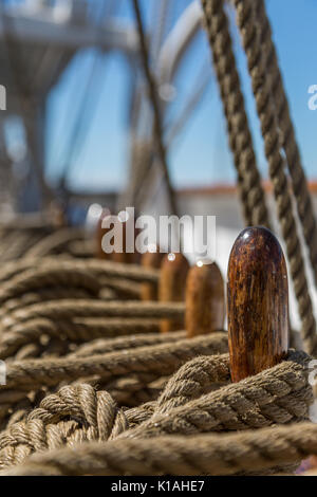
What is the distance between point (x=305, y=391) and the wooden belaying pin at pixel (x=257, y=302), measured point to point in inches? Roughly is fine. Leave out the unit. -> 3
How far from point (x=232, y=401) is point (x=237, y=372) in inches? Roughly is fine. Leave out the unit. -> 2
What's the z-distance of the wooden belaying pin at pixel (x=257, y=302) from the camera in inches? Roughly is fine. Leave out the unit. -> 26
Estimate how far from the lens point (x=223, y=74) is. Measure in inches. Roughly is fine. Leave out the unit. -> 34
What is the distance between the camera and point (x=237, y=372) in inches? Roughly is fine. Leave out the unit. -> 27
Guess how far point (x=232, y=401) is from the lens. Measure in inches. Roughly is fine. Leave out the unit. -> 25
